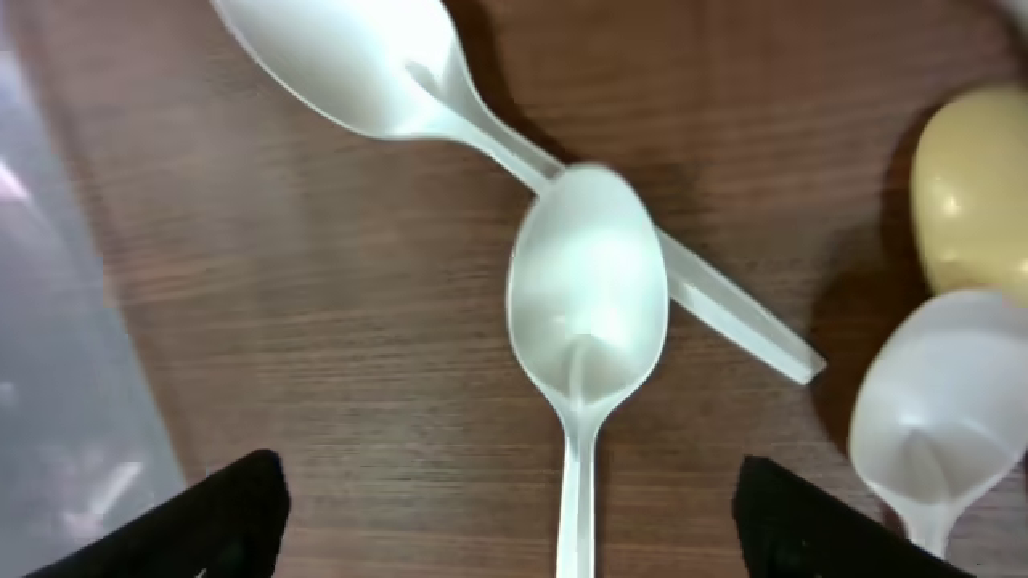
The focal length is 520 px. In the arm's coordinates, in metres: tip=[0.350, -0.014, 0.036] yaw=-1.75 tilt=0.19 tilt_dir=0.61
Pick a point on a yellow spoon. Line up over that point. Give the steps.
Yellow spoon: pixel (970, 161)
Going straight down, the gripper lands at: (529, 386)
Gap right in the picture: about 0.089 m
Gap up in the picture: about 0.055 m
Picture right, in the arm's axes = (cos(yaw), sin(yaw)) = (cos(-1.75), sin(-1.75)) = (-0.178, -0.984)
Picture up, in the arm's axes = (-sin(yaw), cos(yaw)) = (0.984, -0.178)
Move = gap right * picture right + gap up * picture up = 0.089 * (-0.178, -0.984) + 0.055 * (0.984, -0.178) = (0.038, -0.097) m
Goal = tip + move = (0.350, -0.014) + (0.038, -0.097) = (0.388, -0.111) m
Length of the move = sqrt(0.038^2 + (-0.097)^2) = 0.104 m
Lined up to begin with (within 0.02 m)? 0.104 >= 0.02, so no
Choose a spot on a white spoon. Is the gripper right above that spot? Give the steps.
White spoon: pixel (587, 305)
Going straight down, the gripper lands at: (529, 386)
Gap right in the picture: about 0.013 m
Gap up in the picture: about 0.022 m
Picture right, in the arm's axes = (cos(yaw), sin(yaw)) = (cos(-1.75), sin(-1.75)) = (-0.178, -0.984)
Picture up, in the arm's axes = (-sin(yaw), cos(yaw)) = (0.984, -0.178)
Move = gap right * picture right + gap up * picture up = 0.013 * (-0.178, -0.984) + 0.022 * (0.984, -0.178) = (0.019, -0.017) m
Goal = tip + move = (0.350, -0.014) + (0.019, -0.017) = (0.369, -0.031) m
Length of the move = sqrt(0.019^2 + (-0.017)^2) = 0.025 m
Lined up (within 0.02 m)? 0.025 >= 0.02, so no
